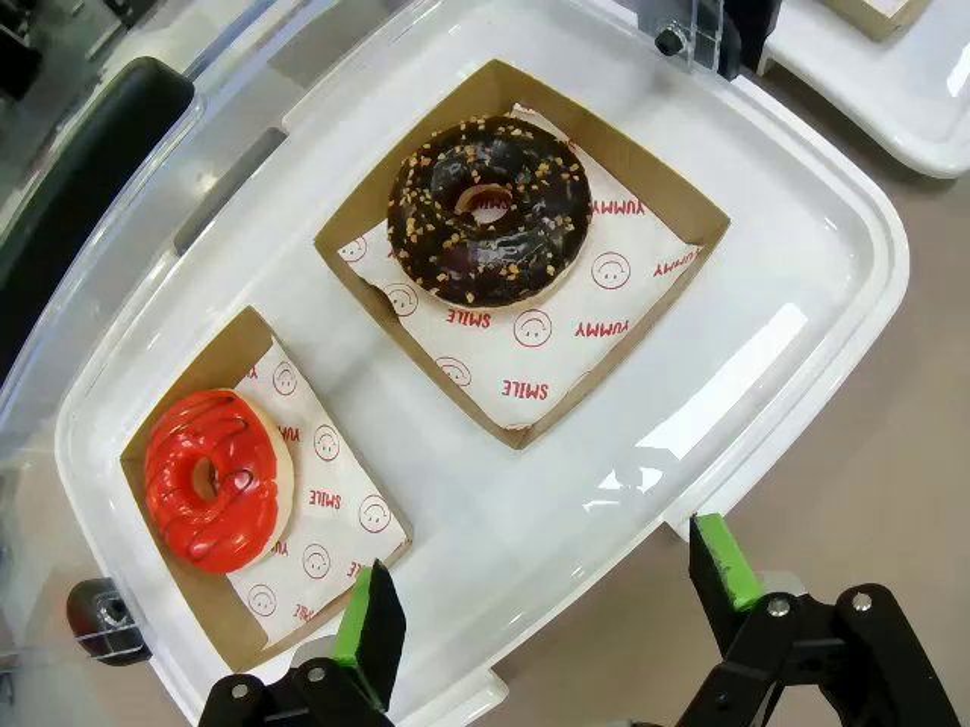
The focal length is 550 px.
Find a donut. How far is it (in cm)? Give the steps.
Position in the image: (503, 159)
Opposite edges: (388, 212), (590, 212)
Apparent span = 590 - 388 = 202 px
Physical span ≈ 8.8 cm
Distance = focal length · physical span / apparent span = 550 · 8.8 / 202 = 24.0 cm
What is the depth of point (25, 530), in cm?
31.9
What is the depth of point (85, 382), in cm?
30.3
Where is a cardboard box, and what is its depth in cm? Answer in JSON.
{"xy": [496, 87], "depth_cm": 24.0}
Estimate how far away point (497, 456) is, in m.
0.243
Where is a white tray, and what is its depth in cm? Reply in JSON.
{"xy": [785, 306], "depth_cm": 21.9}
